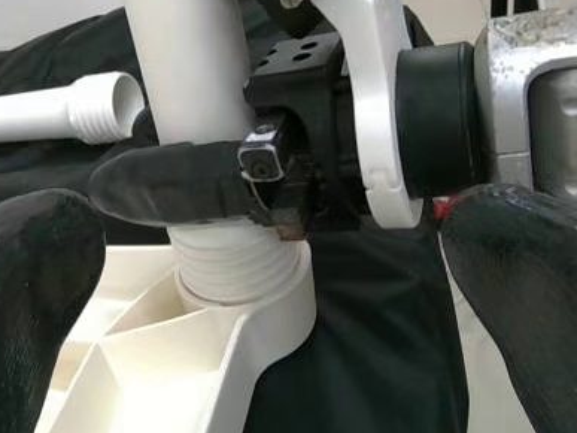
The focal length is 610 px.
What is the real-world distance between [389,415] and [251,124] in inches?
4.84

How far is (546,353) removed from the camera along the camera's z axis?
0.082m

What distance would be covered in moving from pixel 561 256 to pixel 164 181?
0.489 feet

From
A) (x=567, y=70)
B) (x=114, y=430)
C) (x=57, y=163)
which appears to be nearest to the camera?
(x=567, y=70)

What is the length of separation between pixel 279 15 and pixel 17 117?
12.75 inches

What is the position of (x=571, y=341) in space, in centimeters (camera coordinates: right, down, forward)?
(3.3, 1.5, 7.6)

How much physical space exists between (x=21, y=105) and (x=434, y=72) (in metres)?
0.346

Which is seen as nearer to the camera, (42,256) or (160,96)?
(42,256)

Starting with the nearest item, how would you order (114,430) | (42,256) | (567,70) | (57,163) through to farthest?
(42,256) → (567,70) → (114,430) → (57,163)

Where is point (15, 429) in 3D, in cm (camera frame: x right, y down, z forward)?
(-3.1, 2.4, 6.7)

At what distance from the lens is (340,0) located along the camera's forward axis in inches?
6.36

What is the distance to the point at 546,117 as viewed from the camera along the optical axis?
0.165 m

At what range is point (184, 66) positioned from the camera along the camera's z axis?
0.637 feet

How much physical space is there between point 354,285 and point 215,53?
145 millimetres

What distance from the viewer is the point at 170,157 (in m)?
0.204

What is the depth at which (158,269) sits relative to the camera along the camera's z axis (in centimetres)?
27.3

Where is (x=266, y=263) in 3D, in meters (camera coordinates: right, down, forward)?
(-0.009, 0.018, 0.234)

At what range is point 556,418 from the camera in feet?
0.263

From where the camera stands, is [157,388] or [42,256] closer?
[42,256]

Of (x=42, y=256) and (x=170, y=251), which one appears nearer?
(x=42, y=256)

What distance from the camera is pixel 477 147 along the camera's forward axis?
17.6 centimetres

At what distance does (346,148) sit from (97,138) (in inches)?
10.91

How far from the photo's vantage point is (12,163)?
1.412 ft
